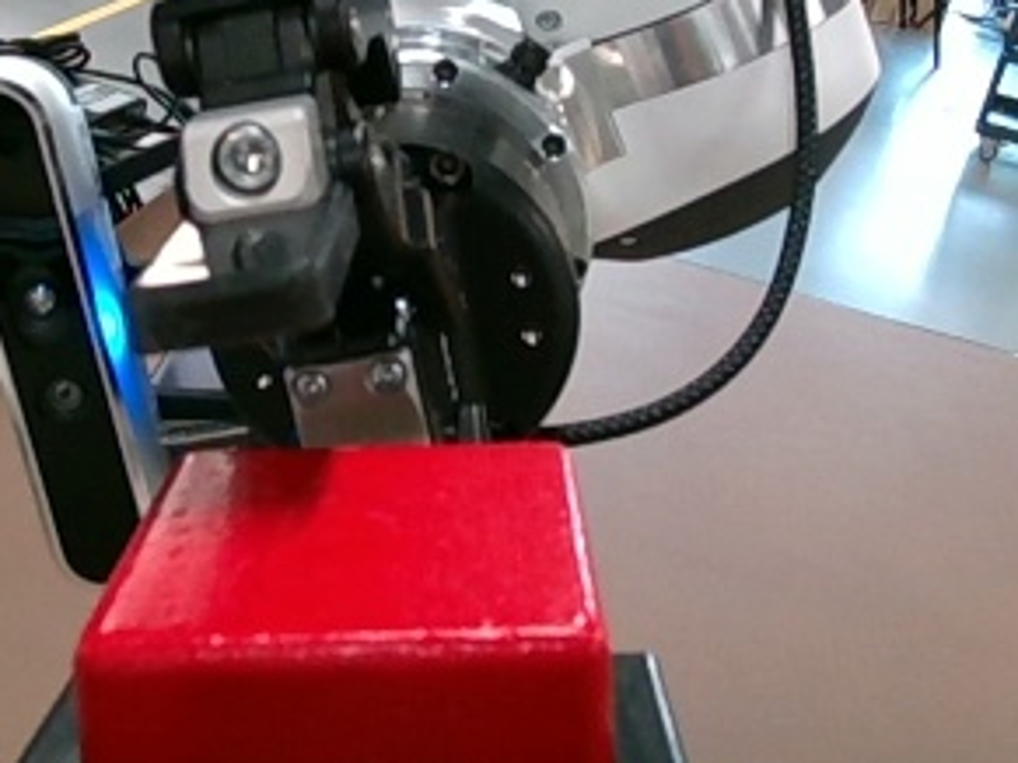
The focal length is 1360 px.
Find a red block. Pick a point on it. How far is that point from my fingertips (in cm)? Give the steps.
Where the fingertips would meet: at (370, 724), depth ≈ 16.4 cm
Red block: at (348, 701), depth ≈ 12.7 cm
Forward = object depth - fingertip depth = 12.7 - 16.4 = -3.7 cm
Right of the fingertips ≈ 0.0 cm
Down from the fingertips ≈ -1.6 cm
Straight-line distance = sqrt(forward^2 + right^2 + down^2) = sqrt((-3.7)^2 + 0.0^2 + (-1.6)^2) = 4.0 cm
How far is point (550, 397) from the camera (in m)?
0.287
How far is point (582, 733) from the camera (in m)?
0.128
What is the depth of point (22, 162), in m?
0.194
